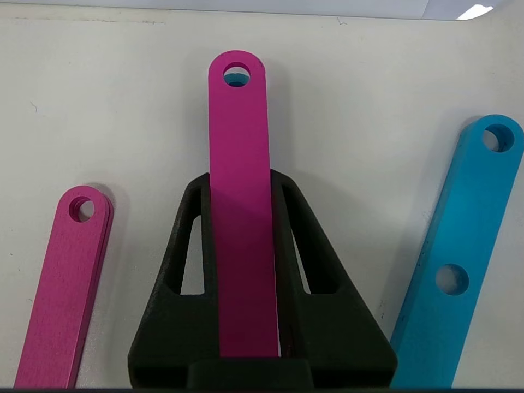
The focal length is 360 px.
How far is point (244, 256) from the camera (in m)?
0.110
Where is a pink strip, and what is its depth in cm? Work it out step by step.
Location: (239, 141)
Endpoints: (211, 205), (270, 203)
Span in pixels = √((270 − 211)² + (205 − 203)²) = 59 px
True span ≈ 1.9 cm
Depth = focal length × true span ÷ span in pixels = 360 × 1.9 ÷ 59 = 11.6 cm
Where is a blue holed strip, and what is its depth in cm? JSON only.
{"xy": [433, 322], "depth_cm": 10.8}
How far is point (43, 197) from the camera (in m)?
0.129
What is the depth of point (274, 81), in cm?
13.1
